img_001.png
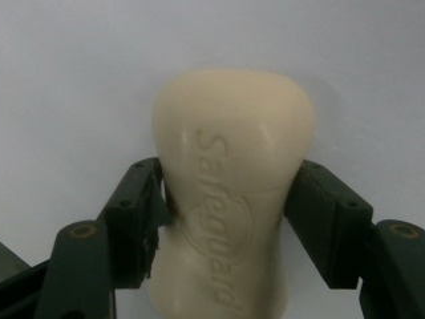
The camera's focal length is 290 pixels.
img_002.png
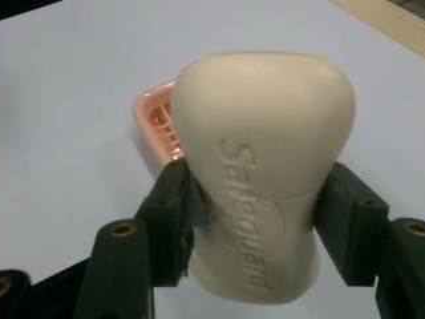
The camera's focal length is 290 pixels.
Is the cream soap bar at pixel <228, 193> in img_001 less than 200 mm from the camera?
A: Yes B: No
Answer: A
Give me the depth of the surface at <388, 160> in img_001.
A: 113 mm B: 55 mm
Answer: A
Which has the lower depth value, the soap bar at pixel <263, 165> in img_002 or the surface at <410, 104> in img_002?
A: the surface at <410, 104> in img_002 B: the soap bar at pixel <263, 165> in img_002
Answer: B
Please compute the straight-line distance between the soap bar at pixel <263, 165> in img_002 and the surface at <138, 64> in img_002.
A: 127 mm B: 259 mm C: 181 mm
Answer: B
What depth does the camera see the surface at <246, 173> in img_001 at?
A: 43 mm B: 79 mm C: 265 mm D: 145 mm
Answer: B
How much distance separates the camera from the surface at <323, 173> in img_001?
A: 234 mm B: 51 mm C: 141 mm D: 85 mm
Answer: D
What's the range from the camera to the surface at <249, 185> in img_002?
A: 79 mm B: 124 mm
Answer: A
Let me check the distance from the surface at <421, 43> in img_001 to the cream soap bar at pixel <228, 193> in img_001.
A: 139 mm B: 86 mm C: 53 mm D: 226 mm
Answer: B
